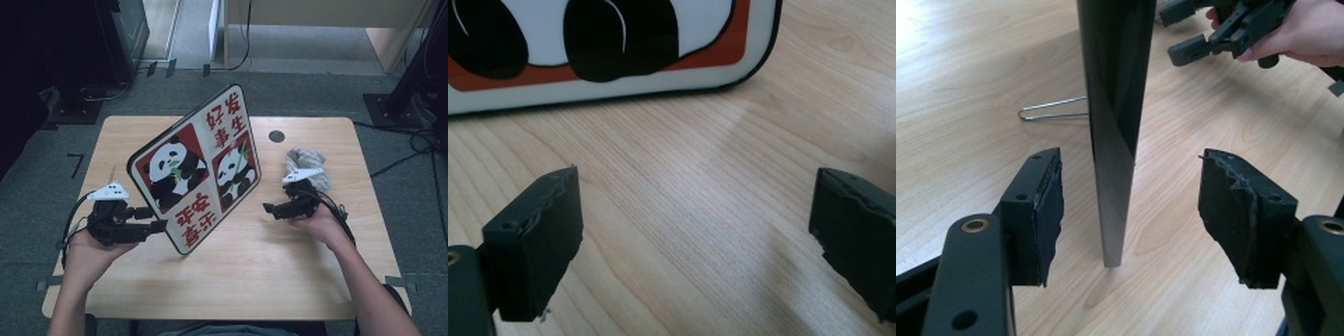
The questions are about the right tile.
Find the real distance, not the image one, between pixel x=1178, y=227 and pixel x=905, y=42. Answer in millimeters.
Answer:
Roughly 312 mm.
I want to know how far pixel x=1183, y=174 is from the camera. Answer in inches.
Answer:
Roughly 12.3 in.
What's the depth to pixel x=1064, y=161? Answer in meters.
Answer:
Roughly 0.273 m.
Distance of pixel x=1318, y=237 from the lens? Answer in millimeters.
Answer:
Roughly 67 mm.
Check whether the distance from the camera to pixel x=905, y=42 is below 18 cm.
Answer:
Nope.
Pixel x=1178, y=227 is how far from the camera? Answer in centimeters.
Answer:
Roughly 28.0 cm.
